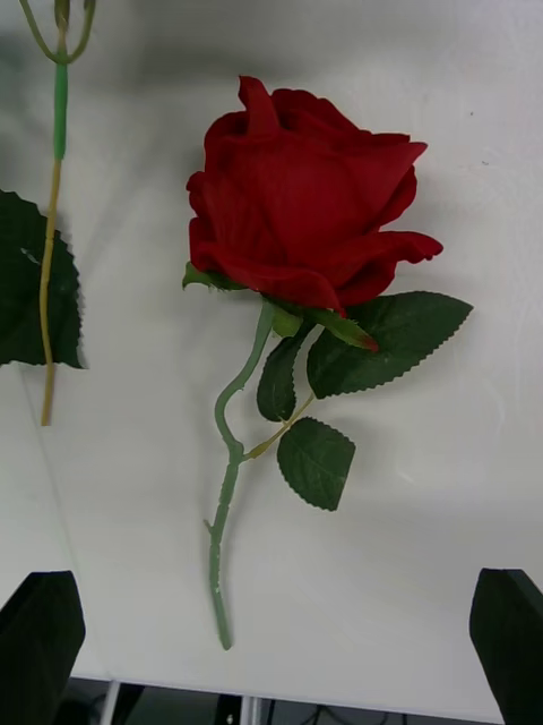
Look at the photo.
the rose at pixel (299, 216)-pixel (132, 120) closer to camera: The rose at pixel (299, 216).
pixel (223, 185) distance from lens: 5.3 inches.
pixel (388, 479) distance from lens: 8.9 inches.
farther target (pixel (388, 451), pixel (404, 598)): Pixel (404, 598).
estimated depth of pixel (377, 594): 10.0 inches.
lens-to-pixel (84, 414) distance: 9.3 inches.
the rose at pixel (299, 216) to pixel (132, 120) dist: 4.0 inches.
